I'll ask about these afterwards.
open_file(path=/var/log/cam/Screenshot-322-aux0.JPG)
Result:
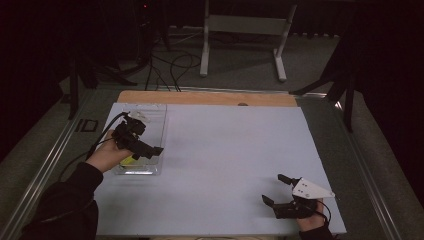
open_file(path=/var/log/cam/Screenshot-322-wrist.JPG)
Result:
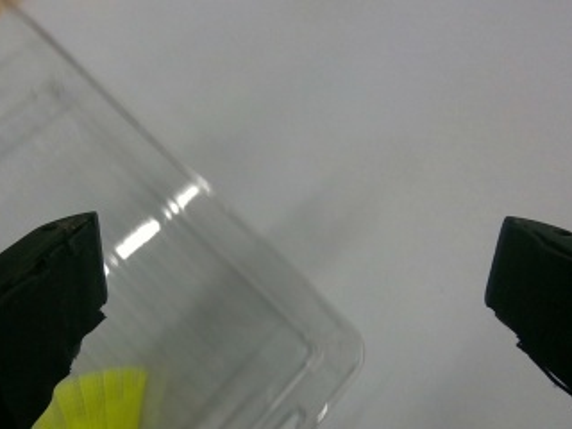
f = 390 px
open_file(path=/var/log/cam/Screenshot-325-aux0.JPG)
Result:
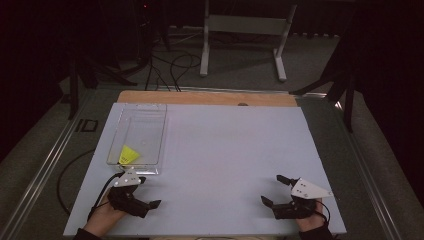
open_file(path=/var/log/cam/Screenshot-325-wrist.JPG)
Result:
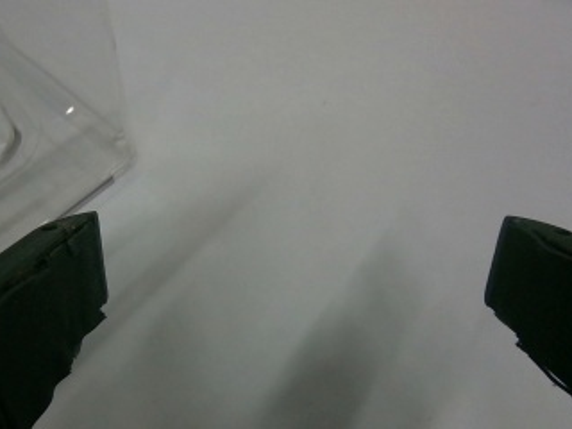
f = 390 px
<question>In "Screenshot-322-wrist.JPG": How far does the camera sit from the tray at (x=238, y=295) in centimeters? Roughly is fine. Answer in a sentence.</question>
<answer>From where the picture was taken, the tray at (x=238, y=295) is about 22cm away.</answer>
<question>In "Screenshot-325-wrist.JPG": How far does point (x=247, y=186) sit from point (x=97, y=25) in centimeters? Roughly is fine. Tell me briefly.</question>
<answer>The distance of point (x=97, y=25) from point (x=247, y=186) is about 10cm.</answer>
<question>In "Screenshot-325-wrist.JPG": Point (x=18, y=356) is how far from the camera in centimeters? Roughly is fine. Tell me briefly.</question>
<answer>The depth of point (x=18, y=356) is 6cm.</answer>
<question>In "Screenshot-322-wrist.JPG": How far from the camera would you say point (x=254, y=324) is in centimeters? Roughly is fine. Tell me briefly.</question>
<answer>Point (x=254, y=324) sits 22cm from the camera.</answer>
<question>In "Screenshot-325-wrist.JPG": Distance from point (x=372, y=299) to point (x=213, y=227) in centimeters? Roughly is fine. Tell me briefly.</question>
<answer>Point (x=213, y=227) and point (x=372, y=299) are 6cm apart.</answer>
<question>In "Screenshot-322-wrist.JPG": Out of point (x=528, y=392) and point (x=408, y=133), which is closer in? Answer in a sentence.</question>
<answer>Of the two, point (x=528, y=392) and point (x=408, y=133), the one nearest the camera is point (x=528, y=392).</answer>
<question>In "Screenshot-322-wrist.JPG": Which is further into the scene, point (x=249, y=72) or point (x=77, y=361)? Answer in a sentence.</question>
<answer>In terms of distance to the camera, between point (x=249, y=72) and point (x=77, y=361) the larger belongs to point (x=249, y=72).</answer>
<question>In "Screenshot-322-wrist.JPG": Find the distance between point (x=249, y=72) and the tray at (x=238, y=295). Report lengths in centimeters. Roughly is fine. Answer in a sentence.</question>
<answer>In the real scene, point (x=249, y=72) and the tray at (x=238, y=295) are separated by 15cm, point to point.</answer>
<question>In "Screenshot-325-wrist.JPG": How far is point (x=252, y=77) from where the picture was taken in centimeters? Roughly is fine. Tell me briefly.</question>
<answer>The camera sees point (x=252, y=77) at a depth of 17cm.</answer>
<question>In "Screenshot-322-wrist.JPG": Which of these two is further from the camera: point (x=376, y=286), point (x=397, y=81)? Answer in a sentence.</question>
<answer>Out of point (x=376, y=286) and point (x=397, y=81), the one further from the camera is point (x=397, y=81).</answer>
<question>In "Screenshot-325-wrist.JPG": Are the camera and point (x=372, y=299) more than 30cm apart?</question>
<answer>no</answer>
